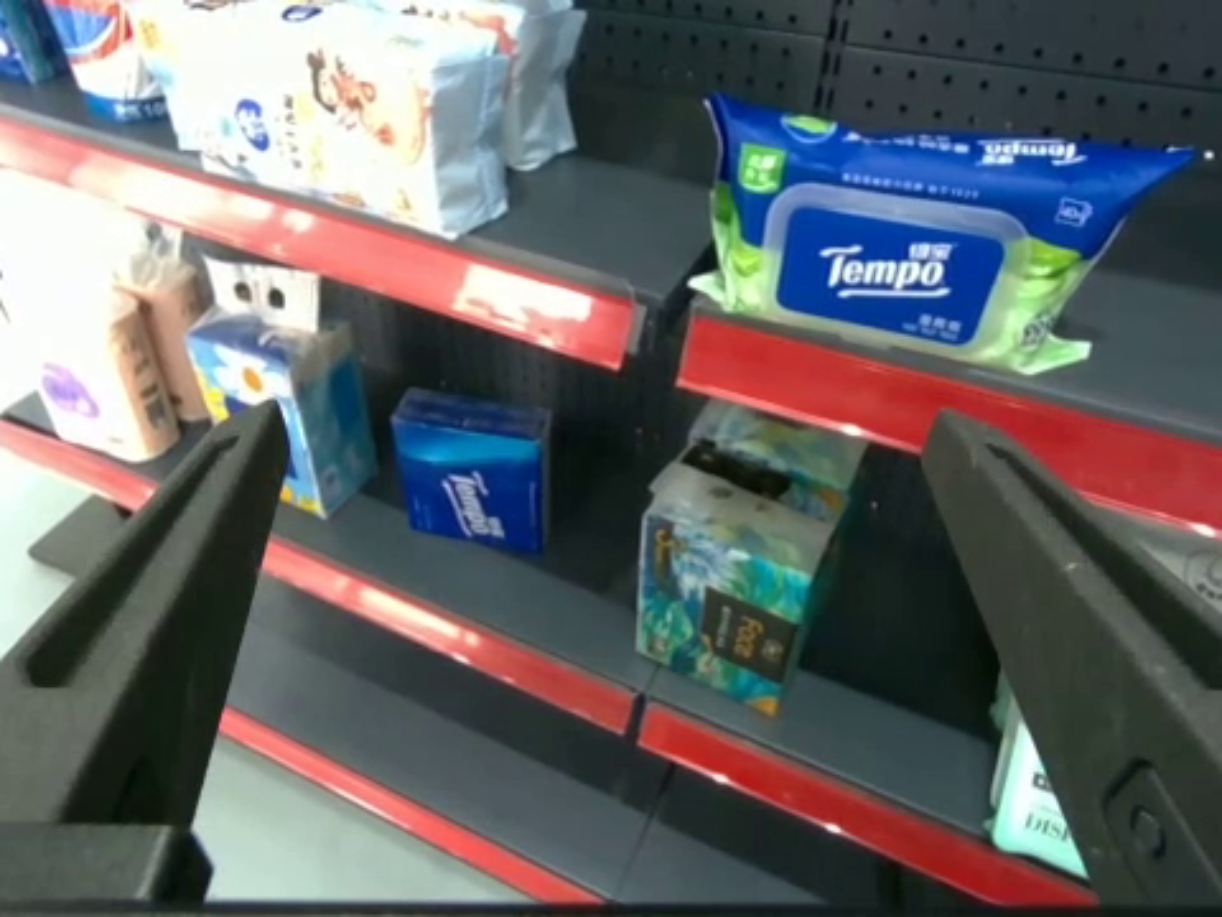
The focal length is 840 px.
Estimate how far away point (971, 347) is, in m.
0.408
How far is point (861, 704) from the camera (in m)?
0.744
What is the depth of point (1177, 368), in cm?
41.4
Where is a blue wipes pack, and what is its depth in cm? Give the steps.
Position in the image: (933, 230)
Endpoints: (934, 353), (958, 133)
Size in the image = √((958 − 934)² + (353 − 133)²) = 221 px
Actual size ≈ 10.2 cm
Depth = focal length × actual size ÷ size in the image = 840 × 10.2 ÷ 221 = 38.8 cm
